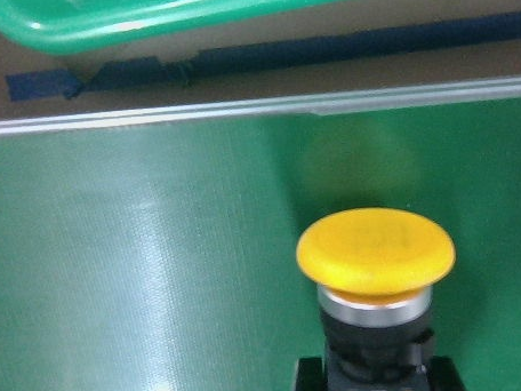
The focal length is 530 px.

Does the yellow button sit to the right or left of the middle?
Right.
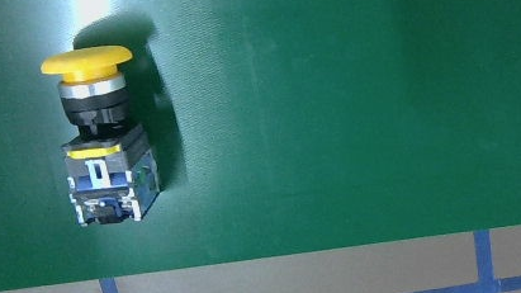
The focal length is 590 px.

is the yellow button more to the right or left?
Left.
